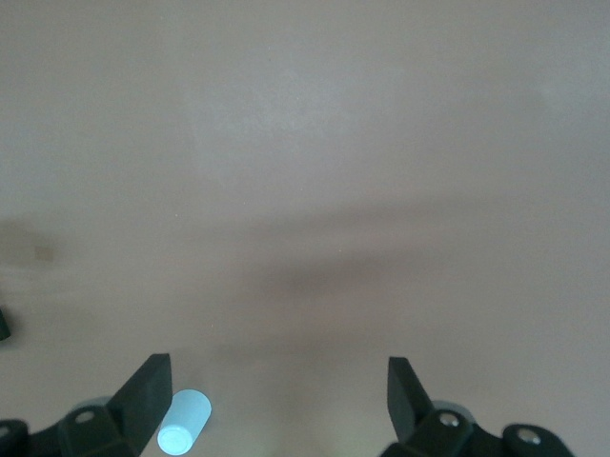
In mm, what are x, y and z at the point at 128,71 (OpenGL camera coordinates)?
(-272, 241, -556)

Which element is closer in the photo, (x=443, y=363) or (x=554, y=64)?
(x=554, y=64)

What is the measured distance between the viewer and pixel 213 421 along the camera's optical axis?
672mm

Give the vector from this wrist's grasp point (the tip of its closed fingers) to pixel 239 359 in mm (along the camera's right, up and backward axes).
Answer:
(-108, -168, -484)

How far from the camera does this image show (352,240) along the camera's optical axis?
0.606m

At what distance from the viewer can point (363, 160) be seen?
581 mm

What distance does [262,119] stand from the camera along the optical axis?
22.42 inches

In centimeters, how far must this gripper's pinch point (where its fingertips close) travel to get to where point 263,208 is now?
44.7

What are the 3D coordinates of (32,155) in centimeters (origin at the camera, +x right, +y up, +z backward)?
(-43.6, 11.8, -58.0)

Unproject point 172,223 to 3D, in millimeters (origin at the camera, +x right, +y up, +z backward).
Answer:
(-221, 11, -601)

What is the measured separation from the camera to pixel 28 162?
1.910 feet

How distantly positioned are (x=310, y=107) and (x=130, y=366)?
0.543m

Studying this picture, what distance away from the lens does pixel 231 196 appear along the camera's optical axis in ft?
1.943

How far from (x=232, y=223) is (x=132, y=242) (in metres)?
0.171

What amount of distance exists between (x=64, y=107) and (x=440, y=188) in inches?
23.75

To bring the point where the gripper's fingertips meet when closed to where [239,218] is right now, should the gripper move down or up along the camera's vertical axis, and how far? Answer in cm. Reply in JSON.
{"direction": "up", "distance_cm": 7.8}

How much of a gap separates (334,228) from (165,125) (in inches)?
12.26

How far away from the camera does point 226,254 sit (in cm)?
61.1

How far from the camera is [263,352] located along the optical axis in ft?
2.116

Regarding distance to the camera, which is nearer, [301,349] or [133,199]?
[133,199]

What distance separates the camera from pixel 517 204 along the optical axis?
59.4cm

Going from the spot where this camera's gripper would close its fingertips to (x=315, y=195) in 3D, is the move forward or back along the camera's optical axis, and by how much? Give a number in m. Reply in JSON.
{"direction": "forward", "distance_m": 0.428}

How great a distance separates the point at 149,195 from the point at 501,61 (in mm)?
586

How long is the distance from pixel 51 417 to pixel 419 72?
87.3cm

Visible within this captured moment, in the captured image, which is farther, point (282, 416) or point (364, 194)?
point (282, 416)
